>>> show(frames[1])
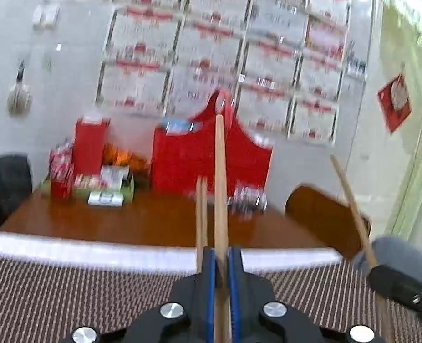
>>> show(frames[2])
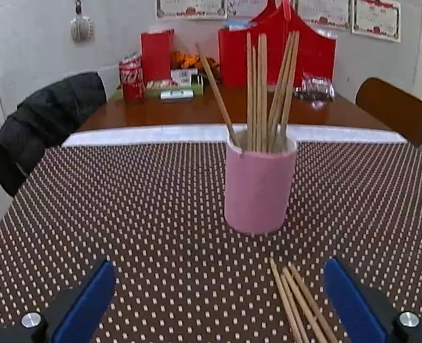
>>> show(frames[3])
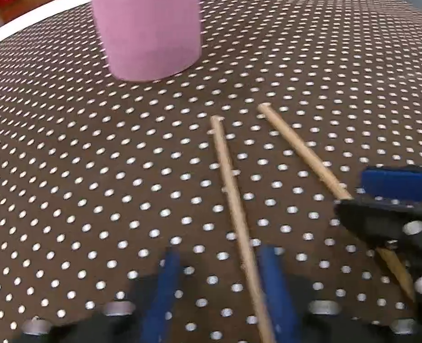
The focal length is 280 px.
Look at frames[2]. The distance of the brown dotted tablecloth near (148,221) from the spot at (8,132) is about 0.430 metres.
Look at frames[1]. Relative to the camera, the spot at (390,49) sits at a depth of 1.358 metres.
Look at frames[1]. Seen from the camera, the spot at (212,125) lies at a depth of 0.884 metres.
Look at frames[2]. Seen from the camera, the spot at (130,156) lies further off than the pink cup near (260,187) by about 0.201 metres.
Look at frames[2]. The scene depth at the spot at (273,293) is 0.257 metres.
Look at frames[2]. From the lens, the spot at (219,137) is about 0.561 metres away.
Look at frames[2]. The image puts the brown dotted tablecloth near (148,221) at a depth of 0.349 metres.
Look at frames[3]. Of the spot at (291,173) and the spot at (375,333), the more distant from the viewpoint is the spot at (291,173).
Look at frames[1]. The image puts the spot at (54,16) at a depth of 0.809 metres.
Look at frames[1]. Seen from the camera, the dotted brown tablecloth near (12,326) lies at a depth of 0.259 metres.
